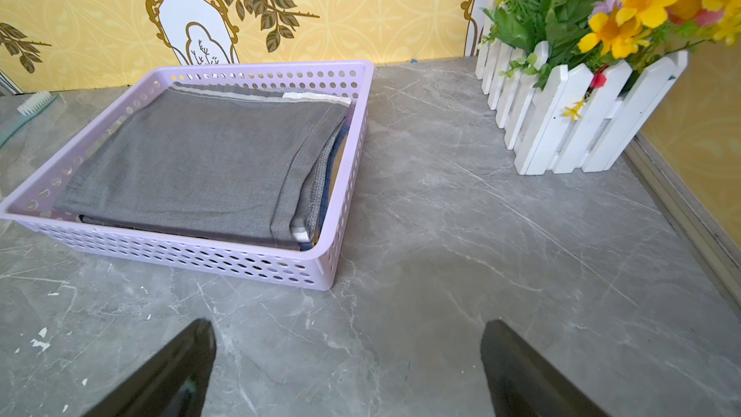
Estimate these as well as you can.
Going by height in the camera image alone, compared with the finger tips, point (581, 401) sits lower.
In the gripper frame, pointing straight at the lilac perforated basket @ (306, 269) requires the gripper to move down.
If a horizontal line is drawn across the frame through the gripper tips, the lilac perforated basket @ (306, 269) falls above it.
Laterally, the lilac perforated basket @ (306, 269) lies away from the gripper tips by 2.9 centimetres to the left.
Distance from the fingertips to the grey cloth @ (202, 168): 25.7 centimetres.
